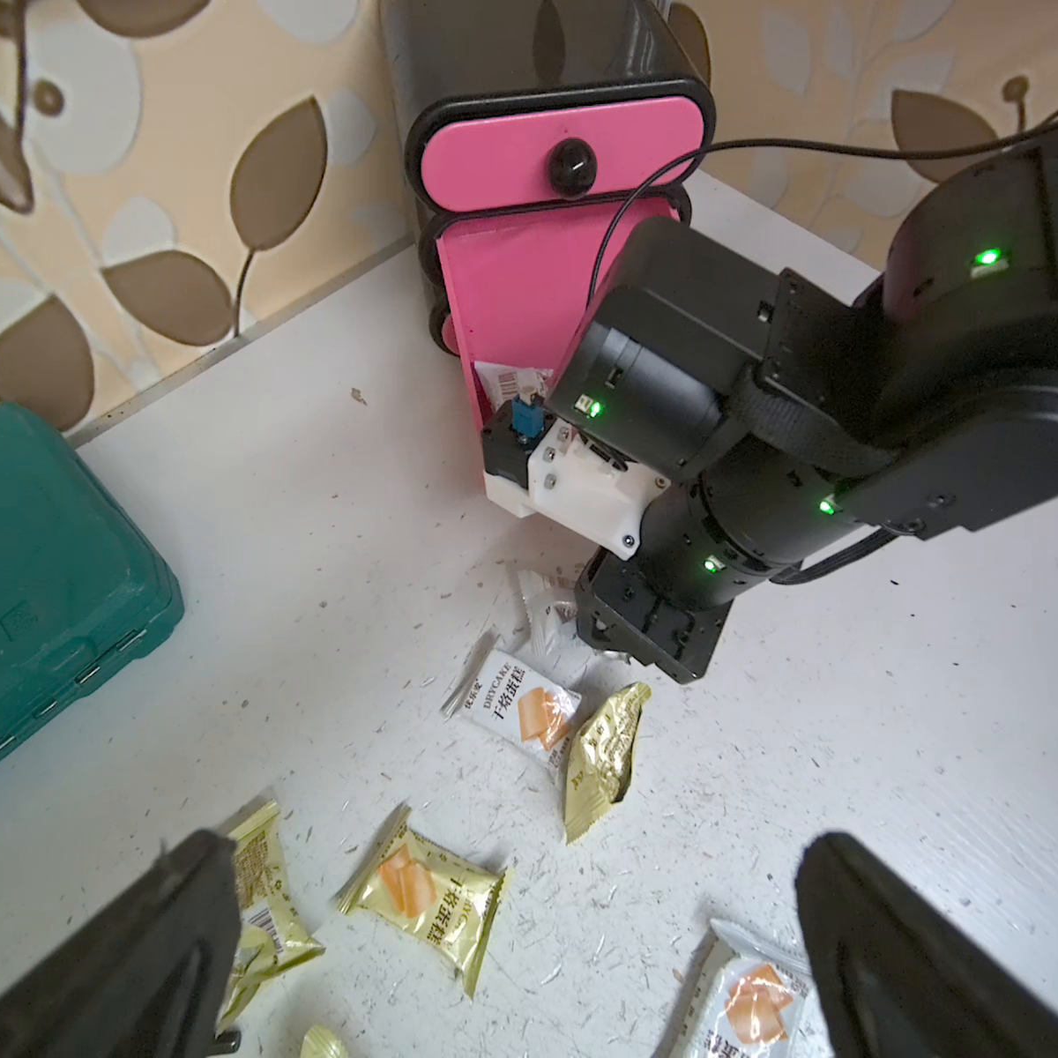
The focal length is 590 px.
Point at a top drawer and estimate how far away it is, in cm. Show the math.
Pixel: (481, 167)
Endpoints: (417, 171), (705, 136)
Size in the image = sqrt((705 - 417)**2 + (171 - 136)**2) = 290 px
Physical size ~ 18.6 cm
Distance = focal length * physical size / size in the image = 590 * 18.6 / 290 = 37.8 cm
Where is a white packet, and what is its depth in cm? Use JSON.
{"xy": [517, 703], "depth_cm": 33.9}
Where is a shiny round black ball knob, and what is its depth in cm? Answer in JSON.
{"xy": [569, 160], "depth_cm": 35.4}
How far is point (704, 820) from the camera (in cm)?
33.1
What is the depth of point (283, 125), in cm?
44.8
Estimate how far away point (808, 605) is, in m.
0.393
